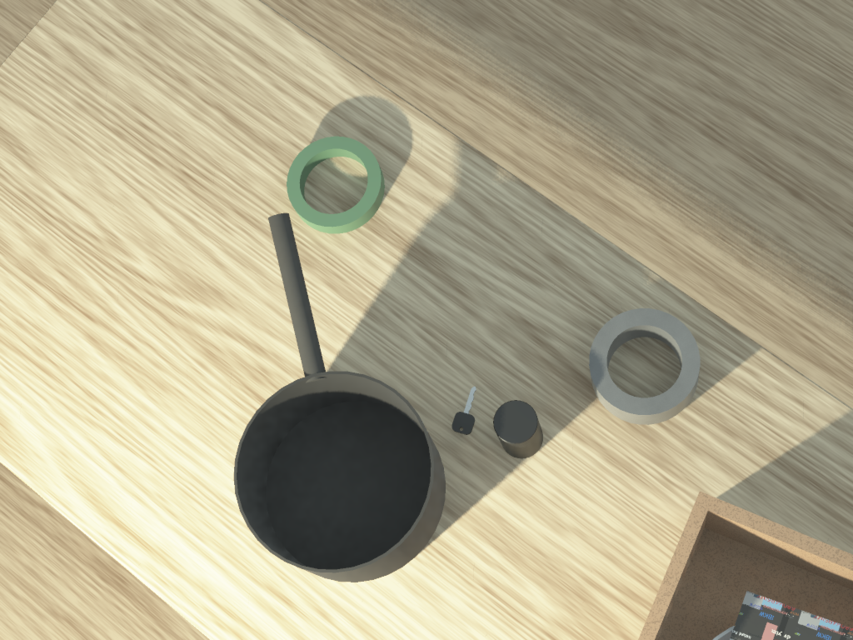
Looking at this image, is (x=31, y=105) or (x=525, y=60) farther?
(x=525, y=60)

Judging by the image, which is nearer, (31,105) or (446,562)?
(446,562)

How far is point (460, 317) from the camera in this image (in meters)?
1.70

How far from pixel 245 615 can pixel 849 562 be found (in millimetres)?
611

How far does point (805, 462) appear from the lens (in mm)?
1607

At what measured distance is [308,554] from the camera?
1.65 metres

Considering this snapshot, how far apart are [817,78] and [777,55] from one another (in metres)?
0.08

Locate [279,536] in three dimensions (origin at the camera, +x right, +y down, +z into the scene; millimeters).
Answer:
(-154, 226, 1658)

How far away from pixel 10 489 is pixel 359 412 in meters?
1.09

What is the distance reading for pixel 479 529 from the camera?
1.64m

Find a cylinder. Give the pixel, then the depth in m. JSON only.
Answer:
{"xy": [518, 429], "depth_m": 1.574}

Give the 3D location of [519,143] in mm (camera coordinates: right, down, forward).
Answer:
(153, -290, 2614)

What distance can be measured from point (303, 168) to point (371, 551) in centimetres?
42.5

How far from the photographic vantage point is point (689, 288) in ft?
8.23

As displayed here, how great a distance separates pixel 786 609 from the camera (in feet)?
4.89

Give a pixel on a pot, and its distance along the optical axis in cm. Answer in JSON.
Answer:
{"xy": [336, 460], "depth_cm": 167.1}

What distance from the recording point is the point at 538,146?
260.8 centimetres

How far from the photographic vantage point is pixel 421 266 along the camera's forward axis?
67.71 inches

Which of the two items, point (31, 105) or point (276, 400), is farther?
point (31, 105)
